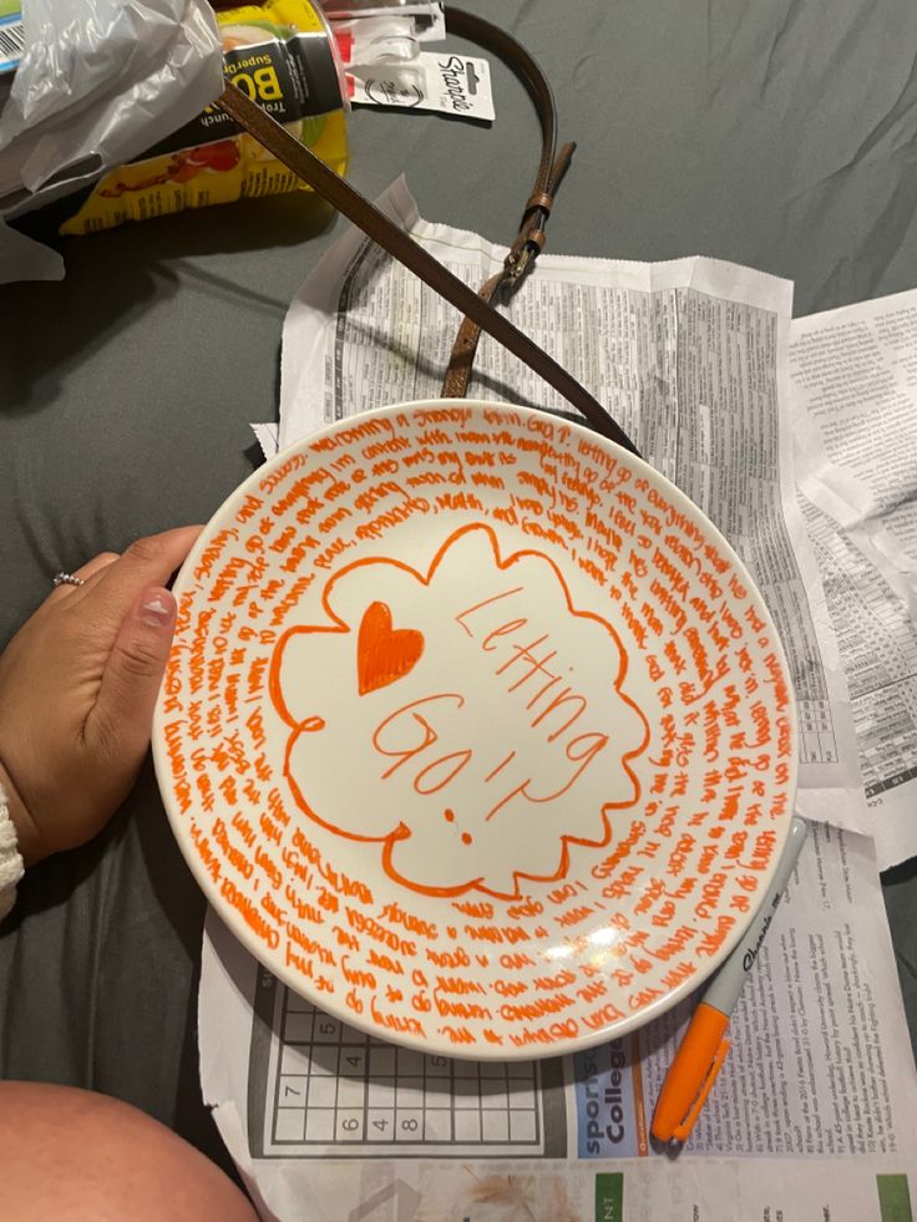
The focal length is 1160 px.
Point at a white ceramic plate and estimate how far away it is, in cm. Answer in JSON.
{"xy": [477, 729], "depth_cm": 44.8}
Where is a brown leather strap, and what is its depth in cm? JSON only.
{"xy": [411, 257], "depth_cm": 49.4}
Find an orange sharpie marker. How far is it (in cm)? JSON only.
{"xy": [715, 1018], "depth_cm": 45.1}
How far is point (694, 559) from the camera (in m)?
0.45
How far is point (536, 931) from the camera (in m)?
0.43
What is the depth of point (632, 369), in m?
0.55
